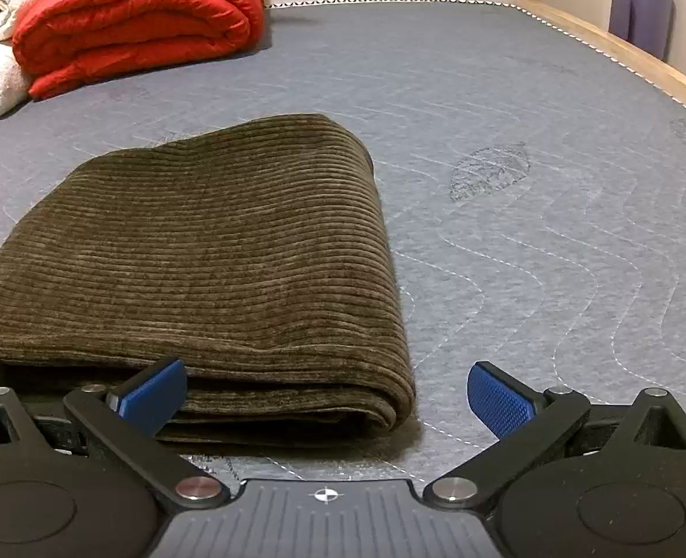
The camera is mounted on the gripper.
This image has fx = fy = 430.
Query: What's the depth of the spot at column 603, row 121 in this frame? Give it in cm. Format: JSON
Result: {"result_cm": 52.5}
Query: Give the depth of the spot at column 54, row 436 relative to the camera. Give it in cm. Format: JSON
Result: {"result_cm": 7.6}
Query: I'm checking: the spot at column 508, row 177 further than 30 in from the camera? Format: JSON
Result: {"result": false}
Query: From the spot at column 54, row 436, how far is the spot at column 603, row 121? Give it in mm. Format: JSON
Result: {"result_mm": 686}
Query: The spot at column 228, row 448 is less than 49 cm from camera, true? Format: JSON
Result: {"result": true}
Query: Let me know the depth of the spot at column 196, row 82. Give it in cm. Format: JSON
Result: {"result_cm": 68.8}
